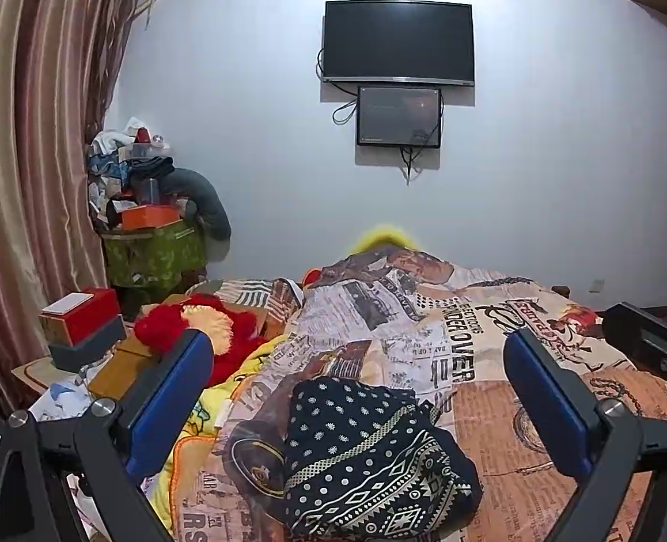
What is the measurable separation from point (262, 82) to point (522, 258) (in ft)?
5.529

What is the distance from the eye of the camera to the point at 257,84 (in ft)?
5.420

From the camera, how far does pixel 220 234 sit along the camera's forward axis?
1.893 meters

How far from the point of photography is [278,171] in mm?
1786

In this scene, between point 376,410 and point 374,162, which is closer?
point 376,410

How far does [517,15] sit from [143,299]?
2458mm

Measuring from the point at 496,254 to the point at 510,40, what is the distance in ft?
3.780

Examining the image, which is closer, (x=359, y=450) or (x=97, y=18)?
(x=359, y=450)

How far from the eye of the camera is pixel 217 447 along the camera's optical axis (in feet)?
1.367

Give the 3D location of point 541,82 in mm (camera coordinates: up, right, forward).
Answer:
(948, 1061, 1392)

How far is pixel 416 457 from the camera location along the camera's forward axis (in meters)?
0.358

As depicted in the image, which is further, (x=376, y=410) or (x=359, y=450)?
(x=376, y=410)

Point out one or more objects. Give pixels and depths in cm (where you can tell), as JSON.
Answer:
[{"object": "patterned band", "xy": [368, 460]}, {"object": "red box", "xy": [80, 317], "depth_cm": 91.7}, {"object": "newspaper-print bedspread", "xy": [507, 380]}, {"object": "cluttered green bin", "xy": [150, 253], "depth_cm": 153.3}, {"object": "TV", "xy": [397, 42], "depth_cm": 141.7}, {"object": "striped curtains", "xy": [0, 150]}]

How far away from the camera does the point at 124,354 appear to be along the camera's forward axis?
753mm

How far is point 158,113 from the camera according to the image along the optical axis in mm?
1778

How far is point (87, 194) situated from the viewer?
1.523 meters

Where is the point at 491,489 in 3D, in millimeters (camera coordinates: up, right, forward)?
(-259, 174, 323)

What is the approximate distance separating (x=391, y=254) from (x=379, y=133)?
2.534ft
